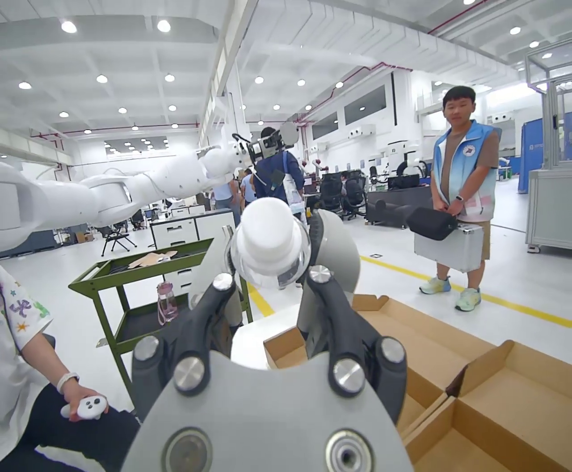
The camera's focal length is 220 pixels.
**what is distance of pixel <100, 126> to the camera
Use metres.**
Roughly 5.499 metres from the viewpoint.

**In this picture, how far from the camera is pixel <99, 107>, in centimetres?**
Approximately 480.2 centimetres.

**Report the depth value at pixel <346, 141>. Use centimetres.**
Roughly 585.2 centimetres from the viewpoint.

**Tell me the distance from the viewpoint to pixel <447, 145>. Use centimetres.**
Roughly 132.4 centimetres from the viewpoint.

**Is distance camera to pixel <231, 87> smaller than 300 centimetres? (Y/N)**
N

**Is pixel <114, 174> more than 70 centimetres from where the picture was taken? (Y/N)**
N

